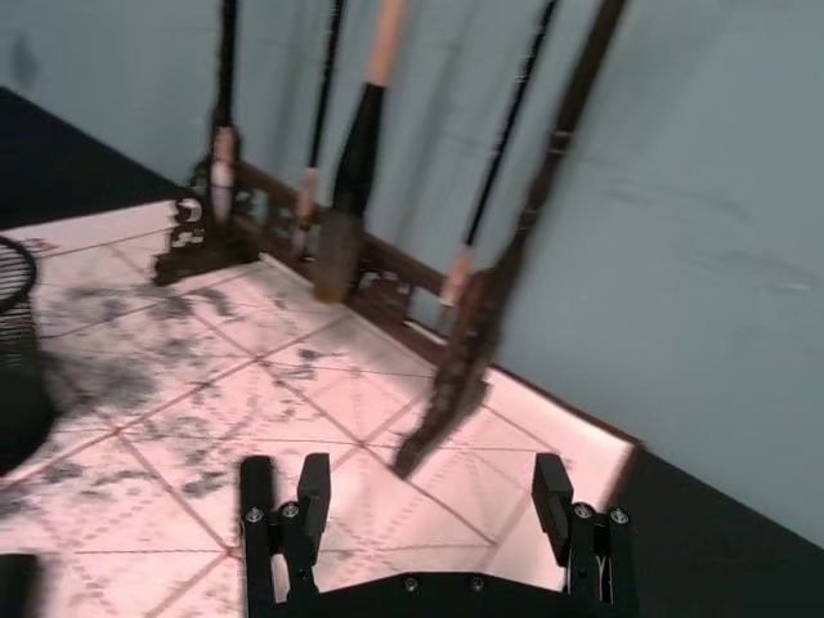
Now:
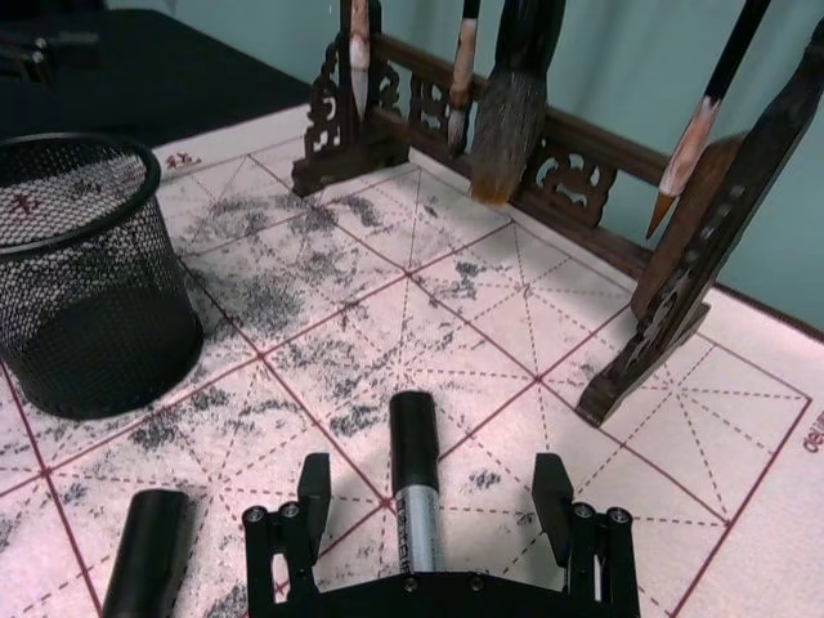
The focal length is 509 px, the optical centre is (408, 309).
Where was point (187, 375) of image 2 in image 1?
[37, 451]
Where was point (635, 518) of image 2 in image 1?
[429, 546]
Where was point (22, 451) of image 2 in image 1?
out of view
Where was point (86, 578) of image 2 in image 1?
out of view
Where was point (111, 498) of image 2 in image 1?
out of view
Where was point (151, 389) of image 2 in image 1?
out of view
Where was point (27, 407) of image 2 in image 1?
out of view
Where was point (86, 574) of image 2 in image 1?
out of view
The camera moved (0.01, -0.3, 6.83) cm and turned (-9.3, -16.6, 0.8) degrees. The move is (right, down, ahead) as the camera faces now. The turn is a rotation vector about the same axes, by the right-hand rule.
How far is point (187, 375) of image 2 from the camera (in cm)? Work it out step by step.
Same point in image 1: (37, 451)
Lens distortion: small
Corrected for the turn = (37, 451) rotated by (9.3, 16.6, -0.8) degrees = (236, 354)
Parallax in x = 236 - 187 = 49 px
Pixels from centre = 236 - 408 = -172 px
Depth = (focal length × move right - pixels from centre × move ahead) / parallax = (509 × 0.01 - (-172) × 6.83) / 49 = (5.09 - (-1174.76)) / 49 = 1179.85 / 49 = 24.1 cm
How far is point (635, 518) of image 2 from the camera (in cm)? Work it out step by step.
Same point in image 1: (429, 546)
Lens distortion: small
Corrected for the turn = (429, 546) rotated by (9.3, 16.6, -0.8) degrees = (580, 460)
Parallax in y = 460 - 518 = -58 px
Pixels from centre = 460 - 309 = 151 px
Depth = (focal length × move down - pixels from centre × move ahead) / parallax = (509 × (-0.3) - 151 × 6.83) / (-58) = (-152.7 - 1031.33) / (-58) = -1184.03 / (-58) = 20.4 cm
